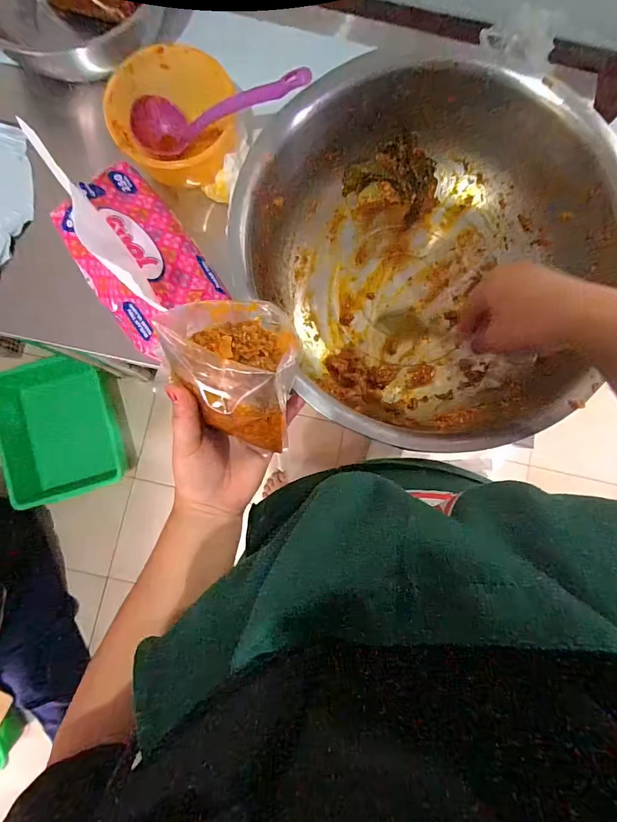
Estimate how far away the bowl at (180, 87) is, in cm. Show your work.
Edge pixels: (169, 44), (169, 187)
Real size ≈ 16.2 cm
Size in the image = 187 - 44 = 143 px
Focal length ≈ 410 px
Distance = focal length * real size / size in the image = 410 * 16.2 / 143 = 46.4 cm
